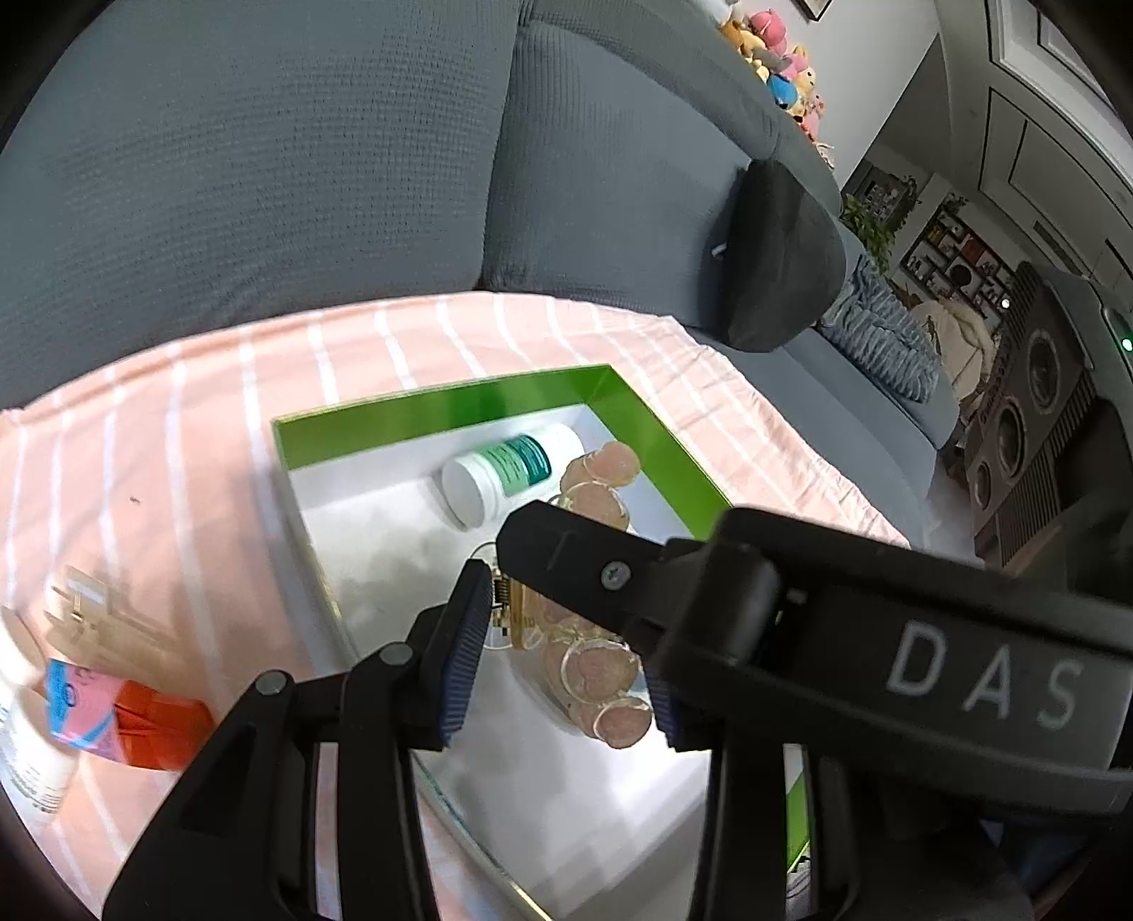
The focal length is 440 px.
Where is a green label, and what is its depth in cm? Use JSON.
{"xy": [521, 462], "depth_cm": 22.9}
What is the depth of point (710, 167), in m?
0.458
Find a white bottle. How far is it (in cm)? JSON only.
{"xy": [486, 484], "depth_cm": 21.2}
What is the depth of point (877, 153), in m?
2.455
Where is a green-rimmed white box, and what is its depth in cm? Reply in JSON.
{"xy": [529, 794], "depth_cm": 15.4}
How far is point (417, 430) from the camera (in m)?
0.206
